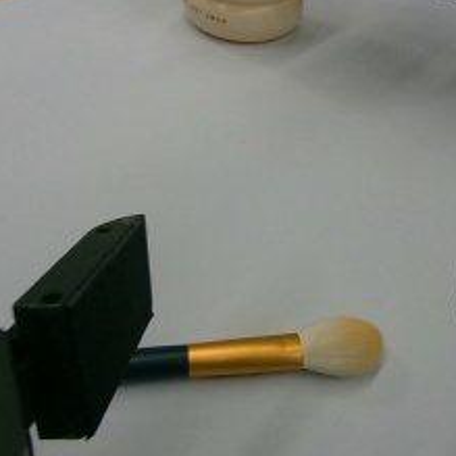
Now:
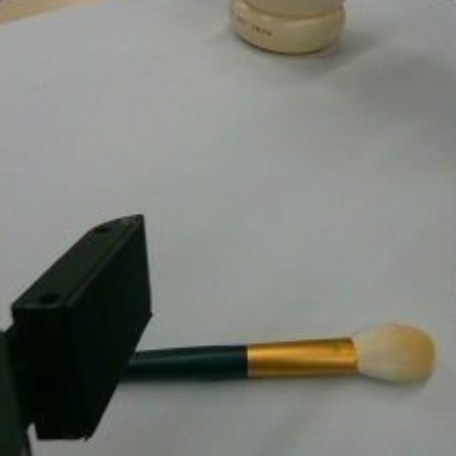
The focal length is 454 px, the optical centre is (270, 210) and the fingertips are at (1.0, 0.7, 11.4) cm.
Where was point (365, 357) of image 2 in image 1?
[311, 352]
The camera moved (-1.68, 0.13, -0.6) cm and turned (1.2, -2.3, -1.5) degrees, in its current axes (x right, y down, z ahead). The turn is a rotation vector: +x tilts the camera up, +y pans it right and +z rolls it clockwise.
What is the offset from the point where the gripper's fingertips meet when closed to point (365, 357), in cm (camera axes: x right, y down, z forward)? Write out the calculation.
Same point in image 1: (311, 352)
Lens distortion: small
With the camera's turn undone = (311, 352) rotated by (-1.2, 2.3, 1.5) degrees = (326, 364)
Shift in x = 326 - 365 = -39 px
Pixels from centre = 326 - 270 = 56 px
Depth = (focal length · move right - pixels from centre · move ahead) / shift = (454 · (-1.68) - 56 · (-0.6)) / (-39) = (-762.72 - (-33.6)) / (-39) = -729.12 / (-39) = 18.7 cm
Right of the camera = (x - centre x) · depth / focal length = (365 - 270) · 18.7 / 454 = 3.9 cm
Down from the camera = (y - centre y) · depth / focal length = (357 - 210) · 18.7 / 454 = 6.1 cm
From the fingertips = (right, down, depth) - fingertips = (3.9, 6.1, 18.7) - (1.0, 0.7, 11.4) = (2.9, 5.4, 7.3) cm
Between the fingers? no
